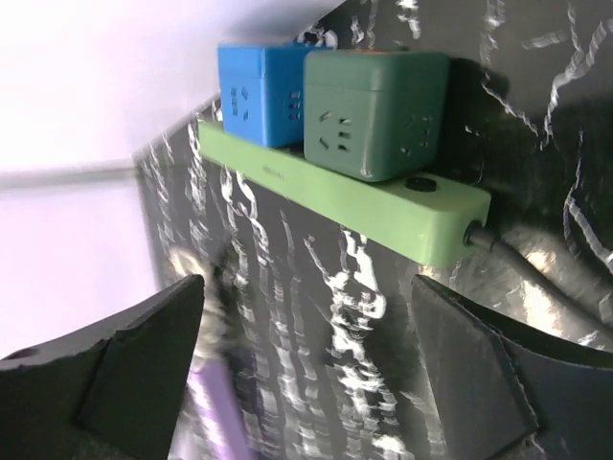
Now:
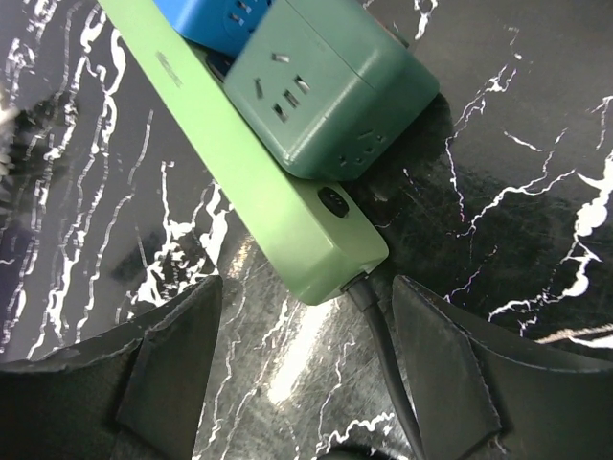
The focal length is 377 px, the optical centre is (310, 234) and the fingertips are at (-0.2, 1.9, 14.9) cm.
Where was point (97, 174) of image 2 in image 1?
[272, 278]
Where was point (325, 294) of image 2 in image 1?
[452, 252]
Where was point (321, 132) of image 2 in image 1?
[374, 141]
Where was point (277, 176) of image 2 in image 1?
[369, 190]
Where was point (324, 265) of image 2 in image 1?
[435, 230]
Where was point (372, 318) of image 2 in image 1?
[506, 253]
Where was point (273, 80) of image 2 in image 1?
[329, 132]
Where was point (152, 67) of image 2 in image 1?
[265, 178]
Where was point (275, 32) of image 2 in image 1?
[314, 105]
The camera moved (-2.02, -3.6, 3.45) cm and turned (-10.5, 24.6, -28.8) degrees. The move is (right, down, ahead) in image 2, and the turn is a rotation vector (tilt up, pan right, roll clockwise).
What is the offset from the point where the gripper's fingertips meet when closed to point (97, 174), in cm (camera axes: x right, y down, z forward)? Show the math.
Match in image 1: (272, 278)
Lens distortion: small
With the camera's turn undone = (272, 278) rotated by (10.5, -24.6, 28.8) degrees = (95, 139)
Parallax in y = 139 − 174 = -35 px
Pixels from centre = 139 − 234 = -95 px
Depth = (focal length × move down − pixels from centre × move ahead) ÷ parallax = (377 × (-3.6) − (-95) × 3.45) ÷ (-35) = (-1357.2 − (-327.75)) ÷ (-35) = -1029.45 ÷ (-35) = 29.4 cm
Right of the camera ≈ -16.8 cm
Down from the camera ≈ -4.7 cm
From the fingertips = (right, down, depth) − fingertips = (-16.8, -4.7, 29.4) − (-0.2, 1.9, 14.9) = (-16.6, -6.6, 14.5) cm
Would closing now pinch that exact spot? no
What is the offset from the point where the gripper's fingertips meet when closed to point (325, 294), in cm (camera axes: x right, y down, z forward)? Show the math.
Match in image 1: (452, 252)
Lens distortion: small
With the camera's turn undone = (452, 252) rotated by (10.5, -24.6, 28.8) degrees = (282, 209)
Parallax in y = 209 − 294 = -85 px
Pixels from centre = 209 − 234 = -25 px
Depth = (focal length × move down − pixels from centre × move ahead) ÷ parallax = (377 × (-3.6) − (-25) × 3.45) ÷ (-85) = (-1357.2 − (-86.25)) ÷ (-85) = -1270.95 ÷ (-85) = 15.0 cm
Right of the camera = (x − centre x) × depth ÷ focal length = (325 − 310) × 15.0 ÷ 377 = 0.6 cm
Down from the camera = (y − centre y) × depth ÷ focal length = (294 − 234) × 15.0 ÷ 377 = 2.4 cm
From the fingertips = (right, down, depth) − fingertips = (0.6, 2.4, 15.0) − (-0.2, 1.9, 14.9) = (0.8, 0.5, 0.1) cm
Would closing now pinch that exact spot? yes
